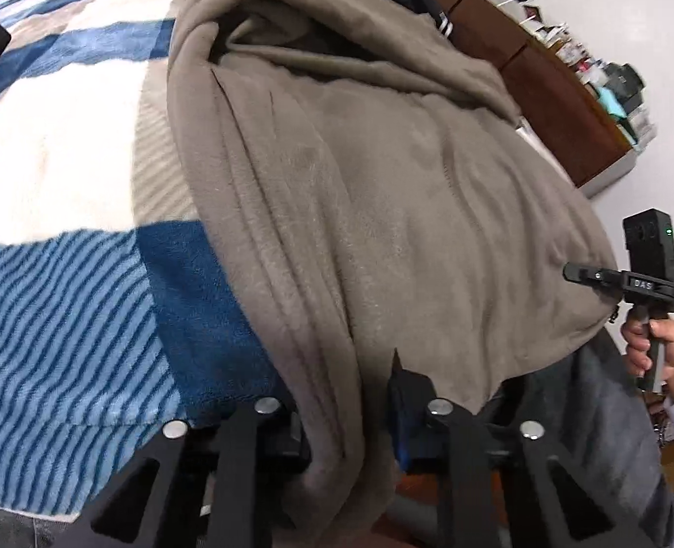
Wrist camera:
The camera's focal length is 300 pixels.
Between pixel column 324, row 103 and pixel column 285, row 246, the greater distance from the camera belongs to pixel column 324, row 103.
Comparing pixel column 303, row 263 with pixel column 544, row 383, the nearer to the camera is pixel column 303, row 263.
A straight line from pixel column 305, row 102 to pixel column 303, row 263 would be 13 centimeters long.
Pixel column 305, row 102 sits 18 centimeters from the camera.
From the viewpoint of this photo, pixel column 380, row 507 is 9 centimeters away.
The depth of pixel column 297, row 364 is 9 centimeters.
